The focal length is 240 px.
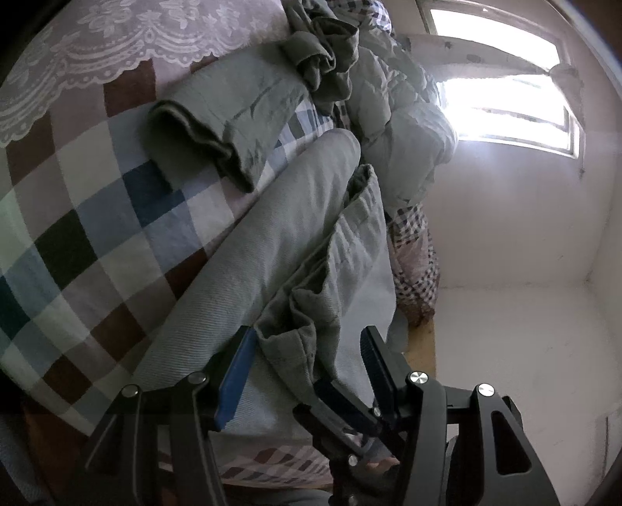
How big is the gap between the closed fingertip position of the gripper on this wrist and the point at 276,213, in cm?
6.9

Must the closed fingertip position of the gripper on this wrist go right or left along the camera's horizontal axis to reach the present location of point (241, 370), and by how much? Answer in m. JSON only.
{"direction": "left", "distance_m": 0.026}

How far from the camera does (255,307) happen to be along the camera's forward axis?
120 mm

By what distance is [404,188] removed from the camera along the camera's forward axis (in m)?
0.555

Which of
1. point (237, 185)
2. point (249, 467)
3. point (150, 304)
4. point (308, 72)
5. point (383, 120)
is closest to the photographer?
point (150, 304)

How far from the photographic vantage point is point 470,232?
1360 millimetres

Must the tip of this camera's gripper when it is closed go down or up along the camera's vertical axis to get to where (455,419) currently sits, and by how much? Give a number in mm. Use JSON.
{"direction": "down", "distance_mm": 18}

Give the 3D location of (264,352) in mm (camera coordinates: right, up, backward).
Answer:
(-22, -43, -121)

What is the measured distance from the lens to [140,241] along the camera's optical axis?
8.2 cm

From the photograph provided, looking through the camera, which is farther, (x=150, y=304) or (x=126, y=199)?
(x=150, y=304)

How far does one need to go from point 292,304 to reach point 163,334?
72 millimetres

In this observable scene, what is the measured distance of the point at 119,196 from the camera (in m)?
0.069

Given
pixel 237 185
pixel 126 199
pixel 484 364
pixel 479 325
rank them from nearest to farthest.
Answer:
pixel 126 199, pixel 237 185, pixel 484 364, pixel 479 325

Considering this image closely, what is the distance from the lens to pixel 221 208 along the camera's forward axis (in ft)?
0.373

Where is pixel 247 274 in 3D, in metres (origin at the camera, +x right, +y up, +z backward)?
(-0.029, -0.002, -0.113)

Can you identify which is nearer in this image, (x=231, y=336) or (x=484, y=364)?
(x=231, y=336)

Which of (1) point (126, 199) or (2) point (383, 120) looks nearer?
(1) point (126, 199)

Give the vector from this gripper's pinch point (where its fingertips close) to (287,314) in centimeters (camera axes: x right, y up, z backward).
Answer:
(-1.1, 1.0, -0.4)

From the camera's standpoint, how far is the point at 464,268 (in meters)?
1.552

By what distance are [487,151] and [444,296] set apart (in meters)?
1.101

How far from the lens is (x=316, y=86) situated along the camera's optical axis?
0.176m

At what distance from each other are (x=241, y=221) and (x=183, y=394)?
9.0 cm

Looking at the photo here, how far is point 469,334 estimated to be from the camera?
131.5 cm

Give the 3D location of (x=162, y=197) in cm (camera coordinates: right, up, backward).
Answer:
(-6.0, 3.0, -8.4)

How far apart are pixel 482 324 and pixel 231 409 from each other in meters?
1.808

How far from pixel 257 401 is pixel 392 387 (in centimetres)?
7.0

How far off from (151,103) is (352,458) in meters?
0.200
